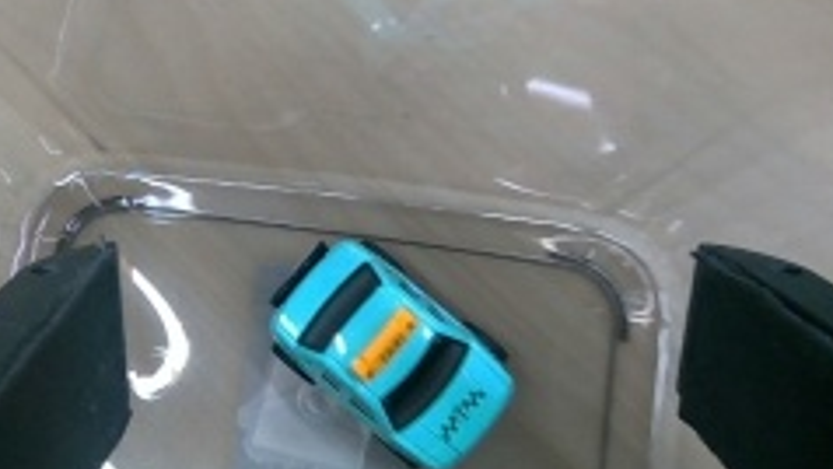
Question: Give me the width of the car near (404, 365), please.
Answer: 1.4 in

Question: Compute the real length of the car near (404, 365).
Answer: 2.6 in

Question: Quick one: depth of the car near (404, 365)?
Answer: 7.4 in

